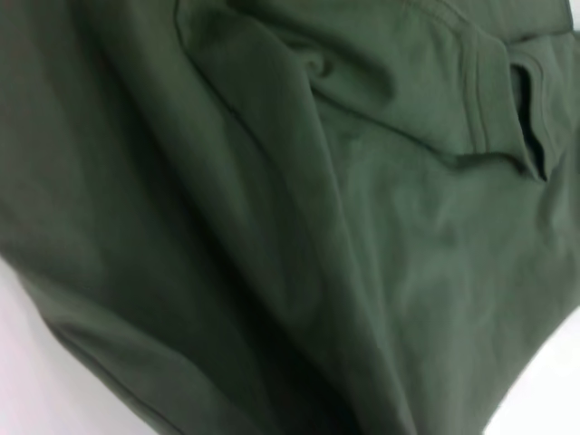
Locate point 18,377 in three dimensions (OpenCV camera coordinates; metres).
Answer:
(-0.080, 0.047, 0.167)

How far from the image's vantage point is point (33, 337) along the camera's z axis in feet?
0.560

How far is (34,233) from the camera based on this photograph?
0.571 feet

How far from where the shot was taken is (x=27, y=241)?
0.563 feet

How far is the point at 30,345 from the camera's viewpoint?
17.0 centimetres

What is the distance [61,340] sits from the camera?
17.6 cm

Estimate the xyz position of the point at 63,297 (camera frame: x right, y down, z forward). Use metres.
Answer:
(-0.069, 0.024, 0.175)

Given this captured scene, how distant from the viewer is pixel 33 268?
170 mm

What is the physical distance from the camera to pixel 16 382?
0.546ft

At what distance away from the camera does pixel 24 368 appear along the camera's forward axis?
6.63 inches

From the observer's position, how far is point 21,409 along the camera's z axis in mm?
167
